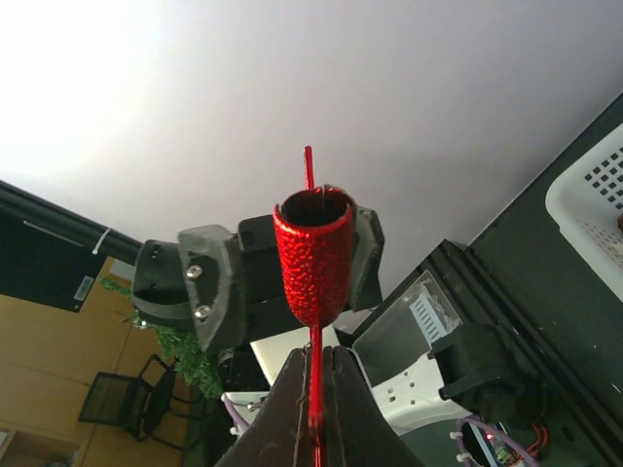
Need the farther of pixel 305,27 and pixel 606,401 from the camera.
pixel 305,27
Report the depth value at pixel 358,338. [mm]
792 mm
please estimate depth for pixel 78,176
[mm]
558 mm
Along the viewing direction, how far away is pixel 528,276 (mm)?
536 mm
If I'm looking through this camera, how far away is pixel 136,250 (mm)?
622 mm
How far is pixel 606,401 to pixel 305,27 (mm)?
554 mm
